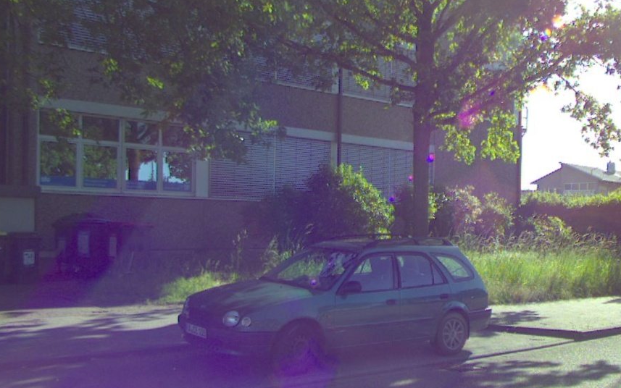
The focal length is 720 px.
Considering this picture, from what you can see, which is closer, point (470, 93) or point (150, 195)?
point (470, 93)

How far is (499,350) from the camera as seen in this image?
943cm

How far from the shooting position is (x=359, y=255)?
8.48 m

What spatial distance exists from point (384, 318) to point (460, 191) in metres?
17.4

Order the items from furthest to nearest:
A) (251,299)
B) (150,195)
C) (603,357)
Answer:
(150,195) → (603,357) → (251,299)

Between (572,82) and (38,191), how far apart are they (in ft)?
46.3

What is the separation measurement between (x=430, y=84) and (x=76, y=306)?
28.3 feet

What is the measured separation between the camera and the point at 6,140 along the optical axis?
19.2 m

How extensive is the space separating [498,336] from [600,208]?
65.4 feet

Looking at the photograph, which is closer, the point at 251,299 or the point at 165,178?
the point at 251,299

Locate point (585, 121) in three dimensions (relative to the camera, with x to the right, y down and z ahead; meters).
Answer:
(7.30, -1.84, 18.84)

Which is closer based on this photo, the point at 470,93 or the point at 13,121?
the point at 470,93

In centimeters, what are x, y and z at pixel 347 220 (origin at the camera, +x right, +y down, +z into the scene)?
(93, 63, 1757)

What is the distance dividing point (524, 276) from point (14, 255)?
1090cm

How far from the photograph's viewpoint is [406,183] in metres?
22.7

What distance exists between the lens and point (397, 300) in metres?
8.43

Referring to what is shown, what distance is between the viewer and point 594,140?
746 inches

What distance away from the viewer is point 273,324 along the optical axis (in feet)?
24.6

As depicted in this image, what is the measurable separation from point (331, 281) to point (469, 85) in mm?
10979

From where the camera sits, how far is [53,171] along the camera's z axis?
22805 mm

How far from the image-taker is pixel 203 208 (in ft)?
72.8

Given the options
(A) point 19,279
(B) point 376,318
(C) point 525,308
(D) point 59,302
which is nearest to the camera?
(B) point 376,318

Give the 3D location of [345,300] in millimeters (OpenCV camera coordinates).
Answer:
(403, 1153, 8041)
